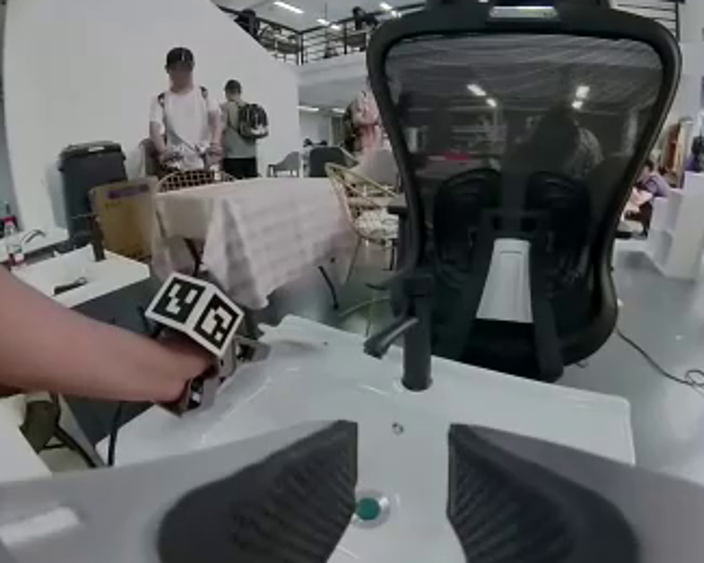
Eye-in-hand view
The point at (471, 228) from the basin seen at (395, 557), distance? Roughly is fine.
It comes to 527 mm.

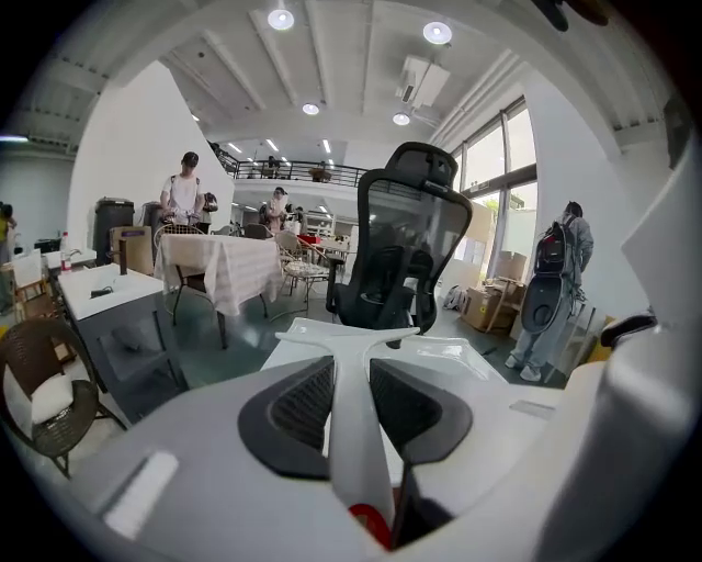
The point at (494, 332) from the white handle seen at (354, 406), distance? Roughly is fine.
It comes to 2693 mm.

